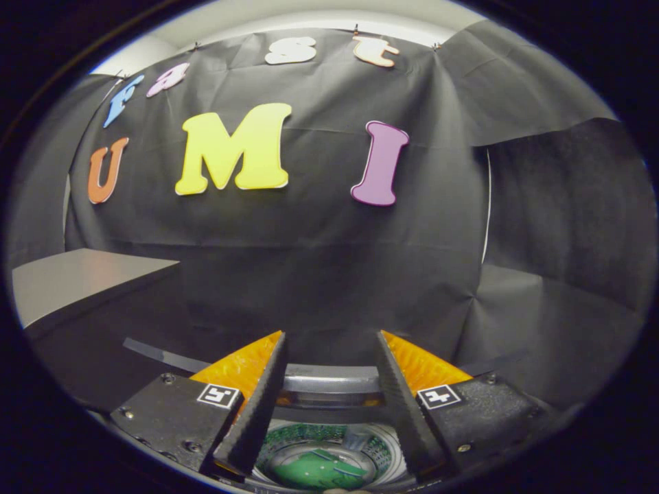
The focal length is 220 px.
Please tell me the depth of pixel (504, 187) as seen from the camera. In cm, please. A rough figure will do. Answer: 46 centimeters, roughly.
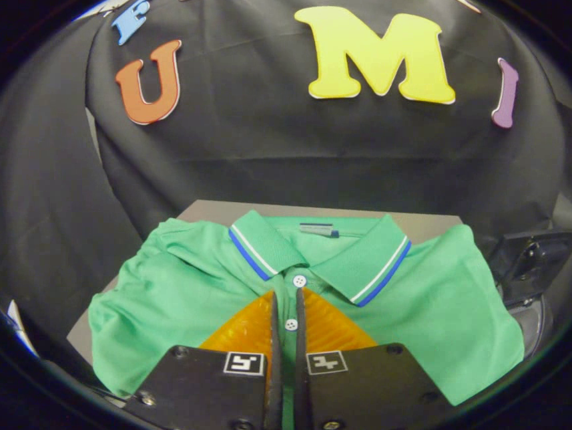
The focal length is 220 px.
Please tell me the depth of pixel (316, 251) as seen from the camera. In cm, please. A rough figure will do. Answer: 19 centimeters, roughly.
